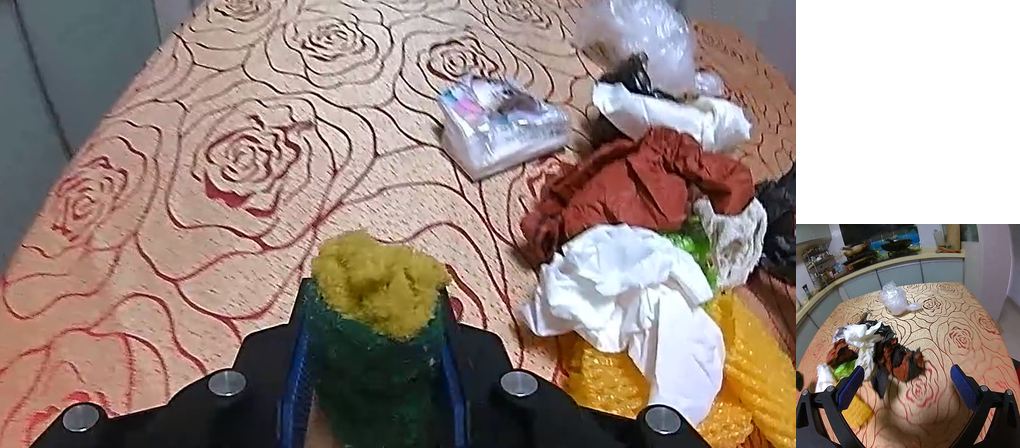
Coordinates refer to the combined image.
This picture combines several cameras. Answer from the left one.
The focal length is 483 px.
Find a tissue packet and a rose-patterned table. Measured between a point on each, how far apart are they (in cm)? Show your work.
Tissue packet: pixel (503, 123), depth ≈ 25.0 cm
Rose-patterned table: pixel (228, 158), depth ≈ 25.8 cm
Difference in the image plane ≈ 15.1 cm
Depth difference = 25.8 - 25.0 = 0.8 cm
Straight-line distance = √(difference in the image plane² + depth difference²) = √(15.1² + 0.8²) = 15.1 cm
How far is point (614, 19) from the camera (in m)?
0.321
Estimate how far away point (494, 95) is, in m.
0.252
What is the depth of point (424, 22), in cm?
39.1
